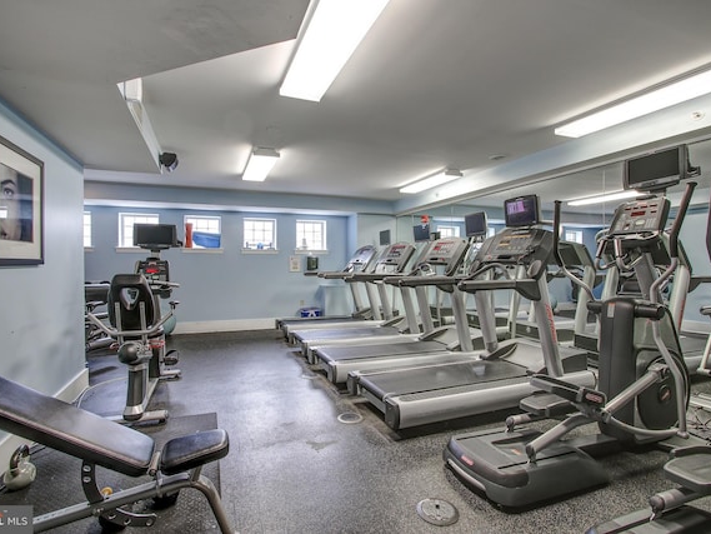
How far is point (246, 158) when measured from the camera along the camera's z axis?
4780 mm

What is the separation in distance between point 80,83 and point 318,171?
361cm

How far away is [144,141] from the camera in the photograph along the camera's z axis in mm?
3134

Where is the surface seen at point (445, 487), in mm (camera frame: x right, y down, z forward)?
(497, 1220, 2045)

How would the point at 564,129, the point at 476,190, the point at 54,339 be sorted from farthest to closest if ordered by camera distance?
1. the point at 476,190
2. the point at 564,129
3. the point at 54,339

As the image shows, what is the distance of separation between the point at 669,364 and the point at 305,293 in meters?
6.21

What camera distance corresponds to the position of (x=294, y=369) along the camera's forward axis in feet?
14.4

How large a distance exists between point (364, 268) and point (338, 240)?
2.39 metres

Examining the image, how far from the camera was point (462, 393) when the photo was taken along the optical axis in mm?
2835

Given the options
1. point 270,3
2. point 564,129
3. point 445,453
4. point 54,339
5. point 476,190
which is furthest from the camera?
point 476,190

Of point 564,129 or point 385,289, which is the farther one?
point 385,289

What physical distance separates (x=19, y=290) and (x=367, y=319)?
16.2 ft

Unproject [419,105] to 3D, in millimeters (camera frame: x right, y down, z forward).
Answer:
(570, -1450, 3309)

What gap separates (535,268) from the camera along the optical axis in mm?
2785

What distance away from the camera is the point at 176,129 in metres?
3.73

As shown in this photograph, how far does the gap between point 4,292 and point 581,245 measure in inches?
211

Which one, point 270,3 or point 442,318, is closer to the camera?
point 270,3

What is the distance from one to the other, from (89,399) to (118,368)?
1.16 m

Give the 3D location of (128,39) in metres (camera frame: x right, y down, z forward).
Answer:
(-1.09, -1.08, 1.72)

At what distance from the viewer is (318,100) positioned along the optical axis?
2.98m

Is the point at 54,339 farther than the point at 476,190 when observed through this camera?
No

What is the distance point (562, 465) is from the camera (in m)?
1.95

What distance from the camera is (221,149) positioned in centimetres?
438
